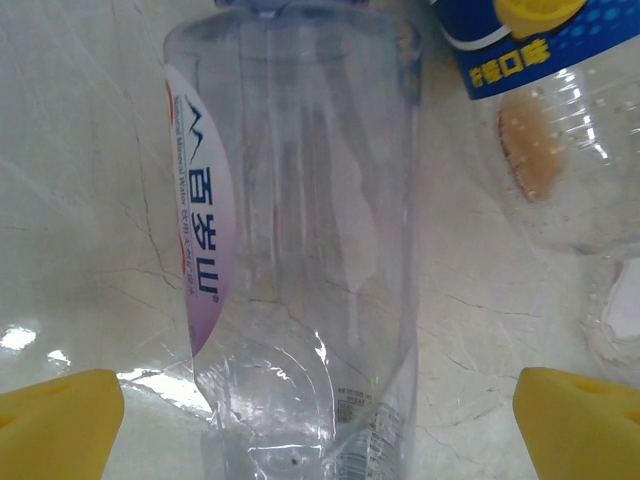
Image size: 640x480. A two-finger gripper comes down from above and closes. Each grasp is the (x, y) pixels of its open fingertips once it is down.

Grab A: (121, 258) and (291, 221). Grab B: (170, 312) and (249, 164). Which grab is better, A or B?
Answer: A

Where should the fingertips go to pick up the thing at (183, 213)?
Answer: [[137, 217], [273, 209]]

